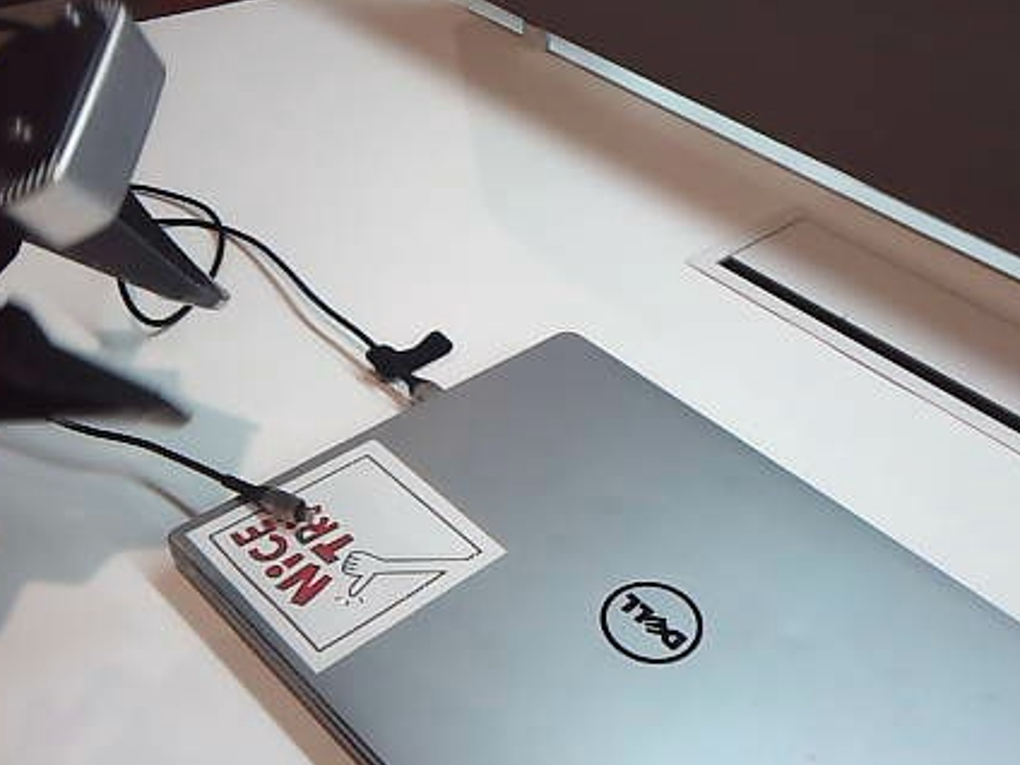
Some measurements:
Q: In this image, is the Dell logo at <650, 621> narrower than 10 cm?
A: yep
